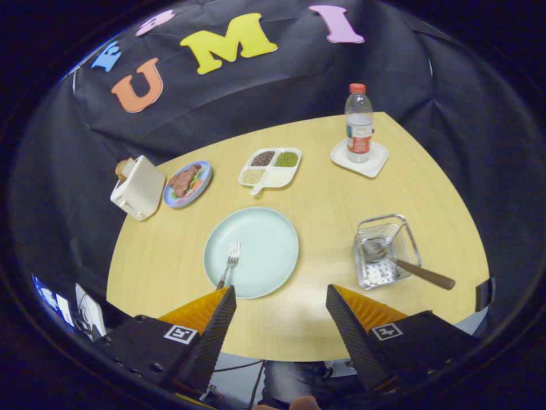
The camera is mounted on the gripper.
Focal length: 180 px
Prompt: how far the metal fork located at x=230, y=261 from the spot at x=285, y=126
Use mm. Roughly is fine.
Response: About 595 millimeters

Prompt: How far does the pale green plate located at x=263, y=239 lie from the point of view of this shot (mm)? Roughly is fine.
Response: About 369 millimeters

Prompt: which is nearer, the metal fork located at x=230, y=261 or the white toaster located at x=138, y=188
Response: The metal fork

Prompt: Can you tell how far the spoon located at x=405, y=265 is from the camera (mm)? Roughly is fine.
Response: About 173 millimeters

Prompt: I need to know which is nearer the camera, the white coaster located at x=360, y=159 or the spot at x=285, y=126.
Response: The white coaster located at x=360, y=159

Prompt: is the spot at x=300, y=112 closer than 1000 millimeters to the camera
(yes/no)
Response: Yes

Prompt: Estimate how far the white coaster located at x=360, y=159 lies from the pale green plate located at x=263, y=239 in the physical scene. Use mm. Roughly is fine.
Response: About 321 millimeters

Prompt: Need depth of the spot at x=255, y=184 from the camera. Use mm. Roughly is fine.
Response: About 461 millimeters

